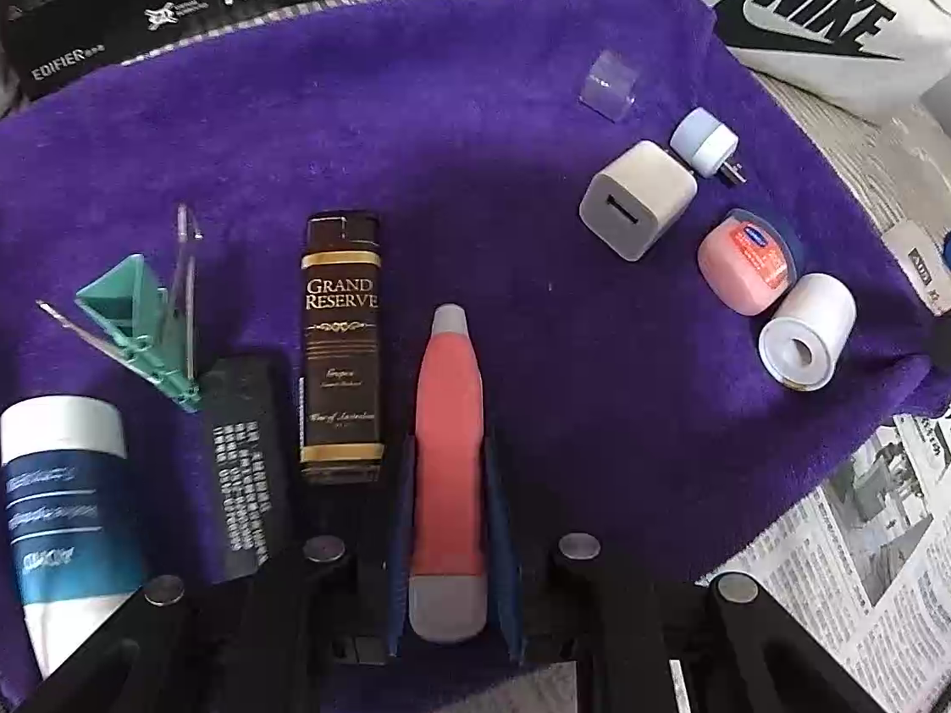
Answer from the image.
> If the black bar at (245, 465) were spun around to face directly away from the white-blue tube at (63, 490), which side of the picture would it be facing, left or right?
Right
> Would a right-to-left scan of this photo reach the coral pen-shaped tube at (448, 406) before the white-blue tube at (63, 490)?
Yes
> With y measured upward from the image's bottom edge, is the y of the green binder clip at (135, 321) greater than the y of the black bar at (245, 465)?
Yes
> If a laser pointer's dot moved from the coral pen-shaped tube at (448, 406) to the green binder clip at (135, 321) on a screen displaying this picture, would it travel right or left?
Left
> Left or right: which direction should I push the black bar at (245, 465) to close its gap with the photo's centre line?
Right
